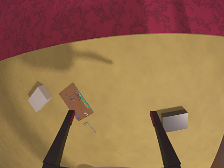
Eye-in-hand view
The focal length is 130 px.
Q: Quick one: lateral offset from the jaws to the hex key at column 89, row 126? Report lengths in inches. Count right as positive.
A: -2.2
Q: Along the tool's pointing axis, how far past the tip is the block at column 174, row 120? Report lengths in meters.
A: 0.055
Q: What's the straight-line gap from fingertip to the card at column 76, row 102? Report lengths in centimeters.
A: 16.9
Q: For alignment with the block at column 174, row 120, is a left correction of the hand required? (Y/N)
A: N.
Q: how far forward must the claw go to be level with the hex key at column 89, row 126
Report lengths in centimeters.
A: 9.3
